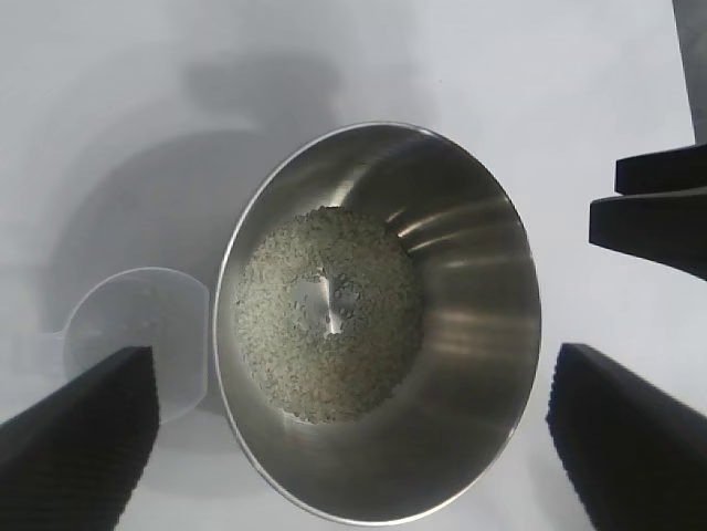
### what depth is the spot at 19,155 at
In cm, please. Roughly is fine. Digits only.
26

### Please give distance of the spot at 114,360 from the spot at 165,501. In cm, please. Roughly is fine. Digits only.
21

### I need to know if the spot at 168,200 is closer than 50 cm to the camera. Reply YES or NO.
YES

